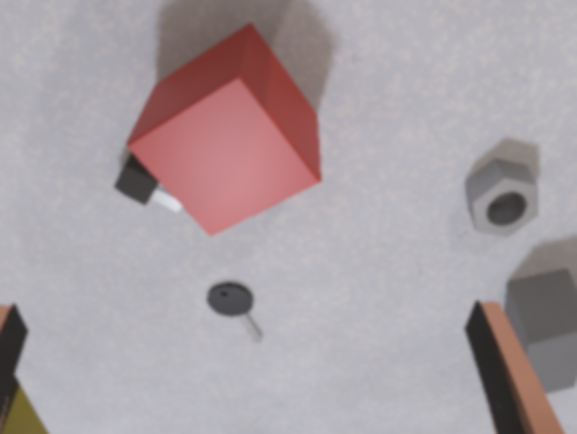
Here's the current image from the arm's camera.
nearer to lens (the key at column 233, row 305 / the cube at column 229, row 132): the cube
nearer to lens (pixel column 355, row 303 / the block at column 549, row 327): the block at column 549, row 327
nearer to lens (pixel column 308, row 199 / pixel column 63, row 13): pixel column 63, row 13
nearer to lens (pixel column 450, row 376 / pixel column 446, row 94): pixel column 446, row 94
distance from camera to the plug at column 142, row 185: 0.240 m
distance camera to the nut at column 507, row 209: 0.256 m
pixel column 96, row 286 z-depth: 0.307 m
